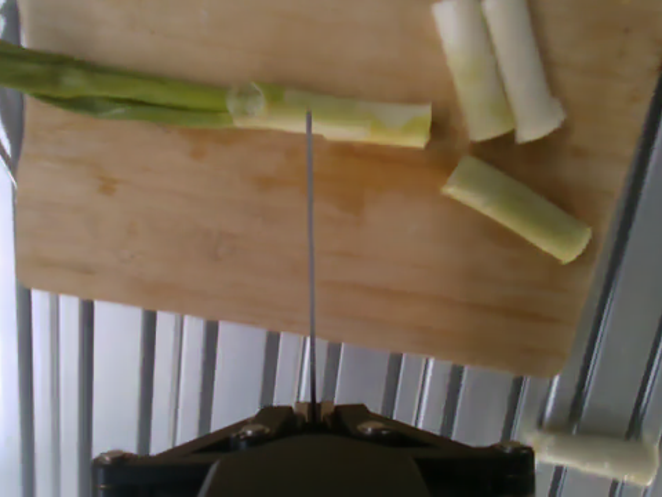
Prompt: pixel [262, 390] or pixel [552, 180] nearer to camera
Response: I'd say pixel [552, 180].

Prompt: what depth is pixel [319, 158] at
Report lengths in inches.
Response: I'd say 13.5 inches.

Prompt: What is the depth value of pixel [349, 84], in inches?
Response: I'd say 12.9 inches.

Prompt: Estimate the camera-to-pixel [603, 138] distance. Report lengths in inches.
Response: Around 13.1 inches.

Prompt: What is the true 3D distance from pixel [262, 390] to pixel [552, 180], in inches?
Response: roughly 8.7 inches

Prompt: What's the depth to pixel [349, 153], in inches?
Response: It's 13.5 inches away.

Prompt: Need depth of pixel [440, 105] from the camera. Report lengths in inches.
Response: About 13.0 inches from the camera.

